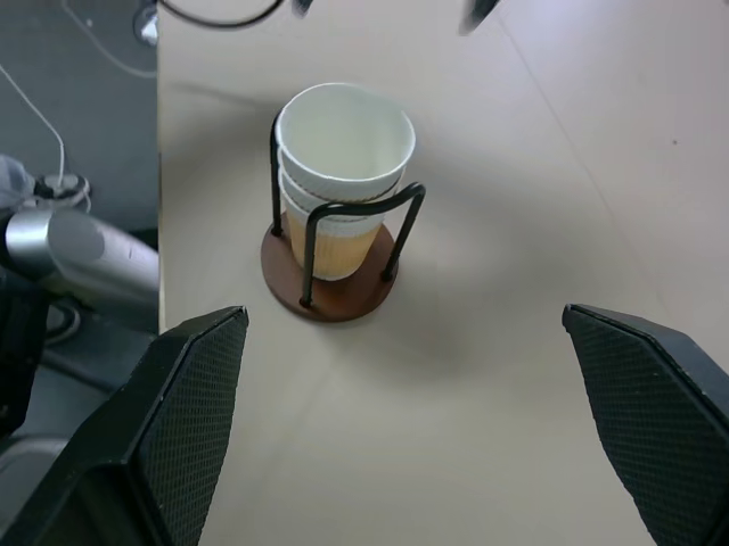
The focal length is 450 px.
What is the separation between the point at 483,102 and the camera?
18.08 inches

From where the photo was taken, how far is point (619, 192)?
0.419 metres

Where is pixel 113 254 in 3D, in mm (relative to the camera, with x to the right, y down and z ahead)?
(-267, -20, 486)

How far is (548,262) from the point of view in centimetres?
37.2

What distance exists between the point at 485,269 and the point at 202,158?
10.00 inches

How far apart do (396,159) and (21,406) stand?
1.276 feet

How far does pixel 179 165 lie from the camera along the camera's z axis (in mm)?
375

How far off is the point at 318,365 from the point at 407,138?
162mm

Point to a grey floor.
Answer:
(68, 137)

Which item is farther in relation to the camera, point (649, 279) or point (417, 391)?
point (649, 279)

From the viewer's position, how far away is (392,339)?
324 millimetres

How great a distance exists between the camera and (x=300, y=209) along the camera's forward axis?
249 millimetres

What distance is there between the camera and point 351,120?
0.262m

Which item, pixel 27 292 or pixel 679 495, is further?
pixel 27 292

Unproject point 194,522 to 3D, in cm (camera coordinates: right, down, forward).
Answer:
(-2.6, 3.9, 7.0)

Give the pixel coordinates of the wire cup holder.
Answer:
[328, 286]

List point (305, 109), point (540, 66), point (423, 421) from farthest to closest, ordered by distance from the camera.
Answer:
point (540, 66), point (423, 421), point (305, 109)

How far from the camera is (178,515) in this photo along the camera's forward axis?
0.065m

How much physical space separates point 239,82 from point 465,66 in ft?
0.784
